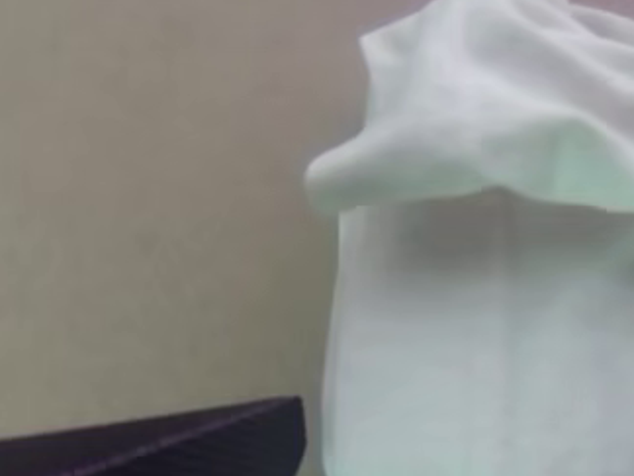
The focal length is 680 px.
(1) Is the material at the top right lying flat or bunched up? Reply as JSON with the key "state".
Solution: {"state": "bunched up"}
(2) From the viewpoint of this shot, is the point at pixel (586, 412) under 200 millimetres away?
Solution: yes
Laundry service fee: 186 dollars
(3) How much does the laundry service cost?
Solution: The laundry service costs 186 dollars.
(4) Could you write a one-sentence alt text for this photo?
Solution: Pale, softly draped fabric lies on a plain beige-brown surface, with a dark ridged object at the lower left.
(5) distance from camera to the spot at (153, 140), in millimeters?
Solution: 175
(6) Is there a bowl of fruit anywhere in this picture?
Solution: No, there isn't.
